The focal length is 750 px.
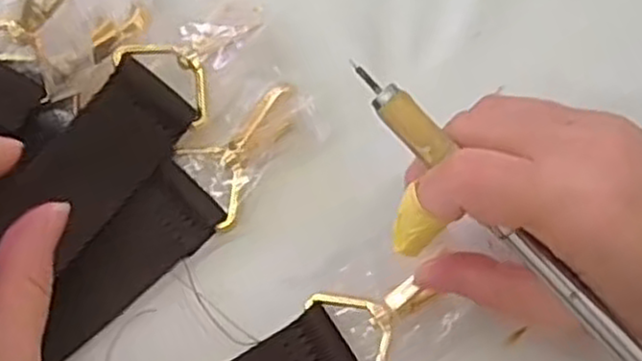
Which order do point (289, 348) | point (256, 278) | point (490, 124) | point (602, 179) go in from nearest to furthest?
point (602, 179) → point (490, 124) → point (289, 348) → point (256, 278)

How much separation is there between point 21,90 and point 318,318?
14.4 centimetres

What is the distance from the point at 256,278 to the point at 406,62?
115 millimetres

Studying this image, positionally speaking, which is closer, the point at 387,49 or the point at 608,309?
the point at 608,309

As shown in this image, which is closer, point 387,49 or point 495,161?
point 495,161

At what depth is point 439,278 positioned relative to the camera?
0.255 m

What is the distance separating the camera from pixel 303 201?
1.027 ft

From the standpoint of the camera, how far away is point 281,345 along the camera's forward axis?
0.912 feet

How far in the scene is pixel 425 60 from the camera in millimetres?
331

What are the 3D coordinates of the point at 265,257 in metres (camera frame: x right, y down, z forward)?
(-0.023, 0.032, 0.308)

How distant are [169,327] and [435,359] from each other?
0.334 ft

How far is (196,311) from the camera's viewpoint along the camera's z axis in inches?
11.42

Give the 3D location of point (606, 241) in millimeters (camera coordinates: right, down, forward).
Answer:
(85, 18, 218)

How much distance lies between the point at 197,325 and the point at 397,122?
11.6cm

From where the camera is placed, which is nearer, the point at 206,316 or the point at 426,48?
the point at 206,316

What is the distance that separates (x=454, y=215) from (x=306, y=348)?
3.43 inches

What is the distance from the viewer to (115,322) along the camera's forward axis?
289 millimetres

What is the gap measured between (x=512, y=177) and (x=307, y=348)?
105 millimetres

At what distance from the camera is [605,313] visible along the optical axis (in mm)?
230

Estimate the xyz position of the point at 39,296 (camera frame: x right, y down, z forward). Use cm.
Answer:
(-8.8, 3.6, 23.8)

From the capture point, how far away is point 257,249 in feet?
1.015

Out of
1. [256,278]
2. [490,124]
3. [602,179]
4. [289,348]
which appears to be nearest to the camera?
[602,179]

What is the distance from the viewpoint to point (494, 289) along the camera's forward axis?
9.87 inches
